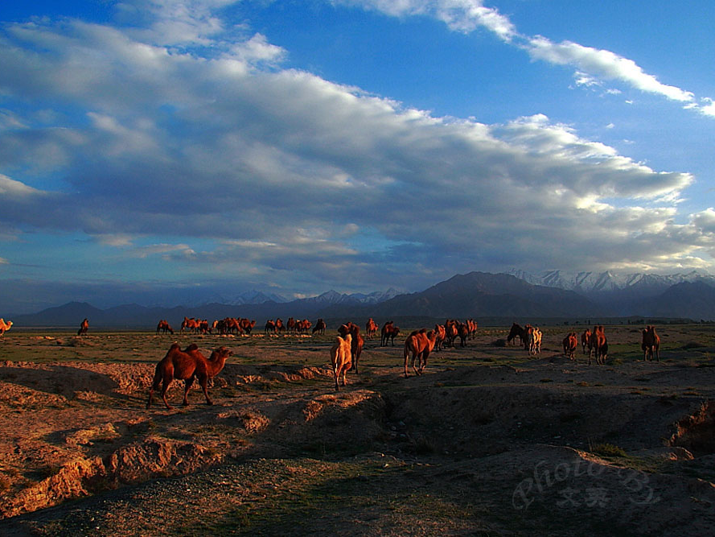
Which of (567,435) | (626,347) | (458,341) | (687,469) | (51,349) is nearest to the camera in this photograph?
(687,469)

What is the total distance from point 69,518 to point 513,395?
44.7 ft

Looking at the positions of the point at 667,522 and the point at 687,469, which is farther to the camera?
the point at 687,469

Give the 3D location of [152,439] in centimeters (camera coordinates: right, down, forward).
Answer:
(-505, 421, 1207)

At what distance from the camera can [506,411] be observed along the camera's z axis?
16500mm

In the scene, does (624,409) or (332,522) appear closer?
(332,522)

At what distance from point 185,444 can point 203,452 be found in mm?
499

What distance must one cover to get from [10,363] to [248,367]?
9.07m

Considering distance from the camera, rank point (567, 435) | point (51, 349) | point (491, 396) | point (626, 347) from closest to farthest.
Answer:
point (567, 435), point (491, 396), point (51, 349), point (626, 347)

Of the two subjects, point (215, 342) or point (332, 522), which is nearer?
point (332, 522)

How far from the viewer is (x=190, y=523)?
7774 mm

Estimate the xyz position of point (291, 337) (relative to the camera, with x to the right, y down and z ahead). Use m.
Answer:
(-8.01, 8.45, 59.84)

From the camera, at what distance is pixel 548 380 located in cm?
2137

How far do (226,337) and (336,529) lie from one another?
175 feet

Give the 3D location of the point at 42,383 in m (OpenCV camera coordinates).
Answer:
(-10.59, 3.88, 16.37)

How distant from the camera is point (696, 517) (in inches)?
273

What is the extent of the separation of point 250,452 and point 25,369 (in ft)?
32.4

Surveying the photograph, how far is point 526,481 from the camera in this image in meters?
8.93

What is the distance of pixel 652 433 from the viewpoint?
44.2 feet

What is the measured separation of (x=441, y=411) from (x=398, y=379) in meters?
6.96

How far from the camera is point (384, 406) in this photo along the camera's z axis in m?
18.0

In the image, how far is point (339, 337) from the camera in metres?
21.9

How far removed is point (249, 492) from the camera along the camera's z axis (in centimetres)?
928
